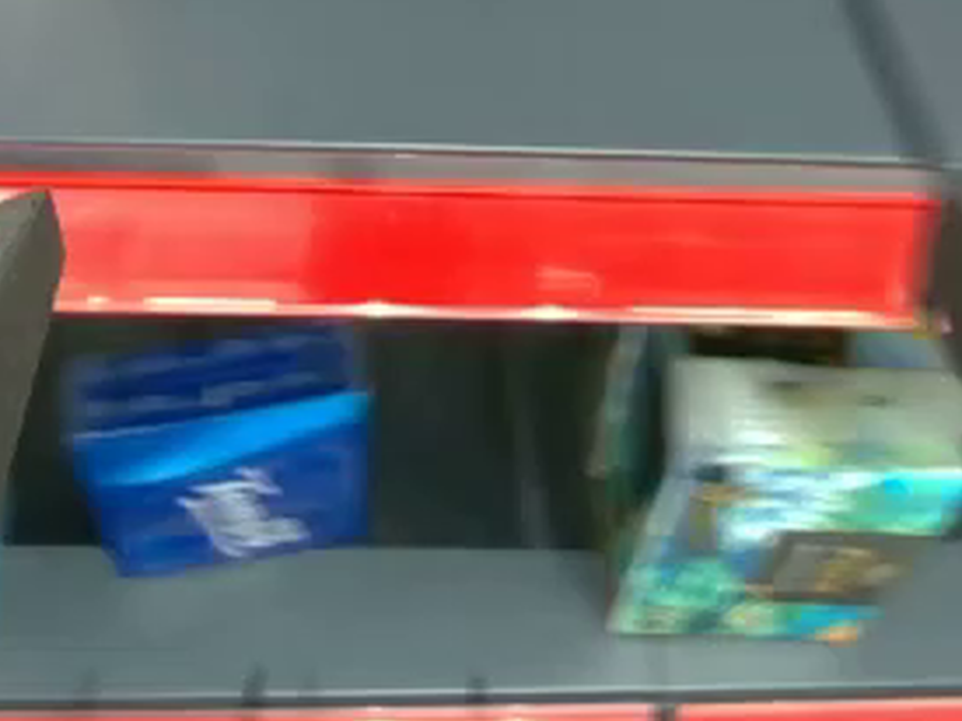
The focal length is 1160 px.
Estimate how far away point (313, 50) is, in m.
0.345
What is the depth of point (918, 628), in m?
0.670
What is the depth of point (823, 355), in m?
0.549
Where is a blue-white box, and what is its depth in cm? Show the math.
Location: (218, 428)
Edges: (78, 473), (365, 427)
Span in the image = sqrt((365 - 78)**2 + (473 - 427)**2) = 291 px
Actual span ~ 14.7 cm
Depth = focal length * actual span / span in the image = 1160 * 14.7 / 291 = 58.6 cm
